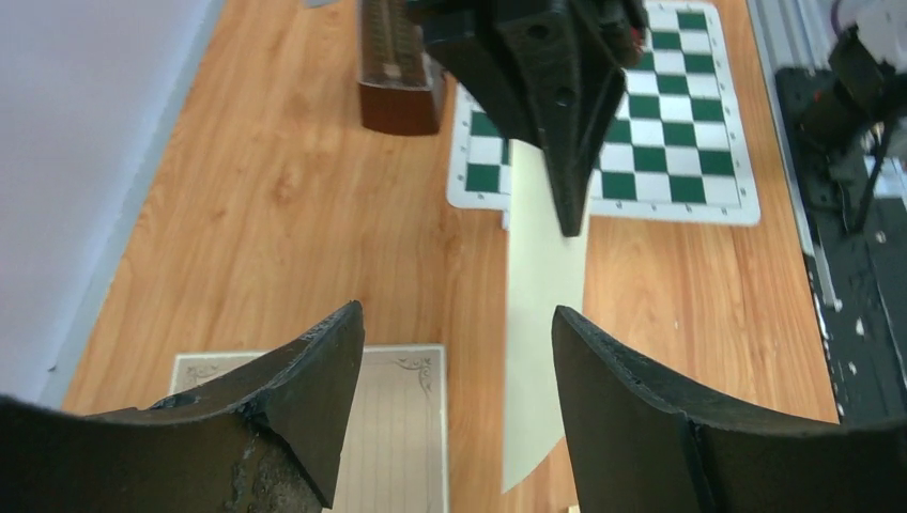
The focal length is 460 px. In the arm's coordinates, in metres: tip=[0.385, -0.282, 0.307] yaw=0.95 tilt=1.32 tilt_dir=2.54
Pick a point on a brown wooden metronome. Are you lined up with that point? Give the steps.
Brown wooden metronome: at (401, 79)
Going straight down, the gripper lands at: (476, 416)
Gap right in the image ≈ -0.074 m
Gap up in the image ≈ 0.321 m
Image right, in the arm's axes = (cos(yaw), sin(yaw)) = (cos(0.95), sin(0.95)) = (0.582, 0.813)
Image up, in the arm's axes = (-sin(yaw), cos(yaw)) = (-0.813, 0.582)
Move = gap right · image right + gap up · image up = -0.074 · (0.582, 0.813) + 0.321 · (-0.813, 0.582) = (-0.304, 0.127) m
Goal = tip + move = (0.385, -0.282) + (-0.304, 0.127) = (0.081, -0.155) m
Length of the move = √((-0.304)² + 0.127²) = 0.329 m
Lined up (within 0.02 m)? 0.329 ≥ 0.02, so no
